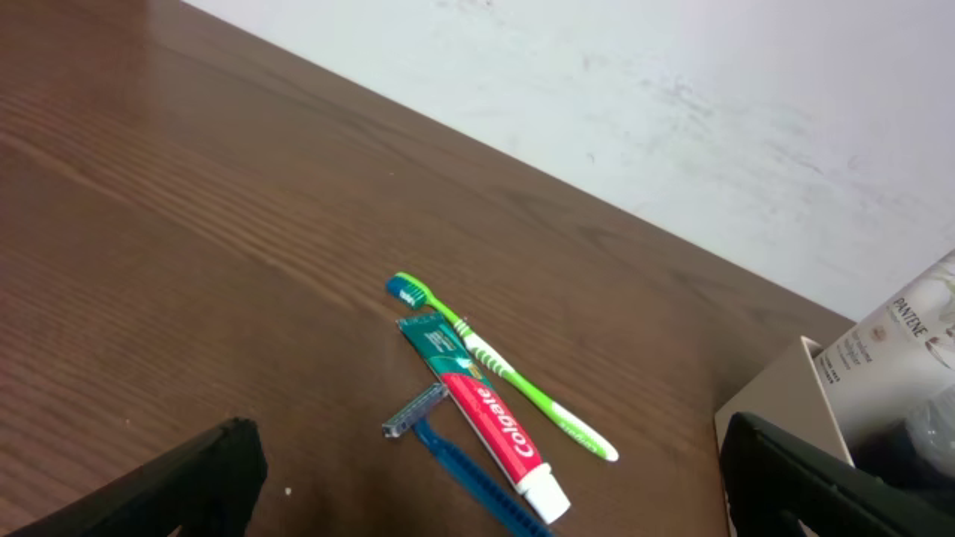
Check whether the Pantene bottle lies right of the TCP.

yes

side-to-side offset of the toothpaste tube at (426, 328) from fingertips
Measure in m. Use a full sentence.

The TCP must translate sideways to align with the toothpaste tube, by 0.035 meters to the left.

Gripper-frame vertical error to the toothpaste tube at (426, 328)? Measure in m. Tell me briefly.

Move 0.097 meters down.

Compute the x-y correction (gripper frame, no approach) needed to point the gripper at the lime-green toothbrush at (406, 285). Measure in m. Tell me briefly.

Shift 0.051 meters to the left and 0.086 meters down.

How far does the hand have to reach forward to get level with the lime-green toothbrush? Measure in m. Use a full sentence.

The gripper's remaining advance to be level with the lime-green toothbrush is 0.227 meters.

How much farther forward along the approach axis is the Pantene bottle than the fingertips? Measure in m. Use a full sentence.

The approach depth from the fingertips to the Pantene bottle is about 0.135 meters.

